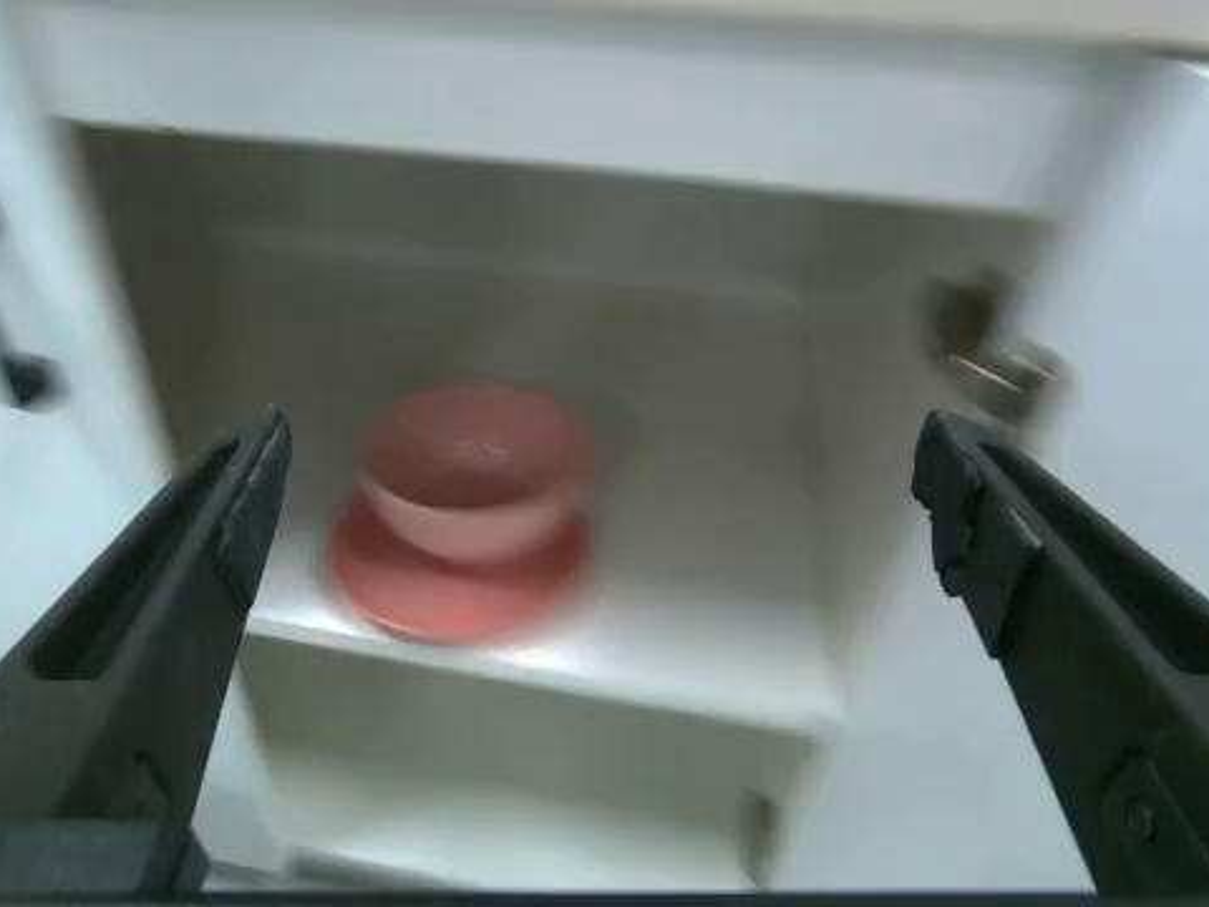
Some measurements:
Is the pink bowl at 479,449 small enough across to fit a 0.3 m opening?
Answer:
Yep.
please estimate depth for the pink bowl at 479,449
Use meters. No need to be exact.
Answer:
0.57
How far apart, point to point, are the pink bowl at 479,449 and the pink plate at 434,600? Use meters. No need to be exact.
Answer:
0.12
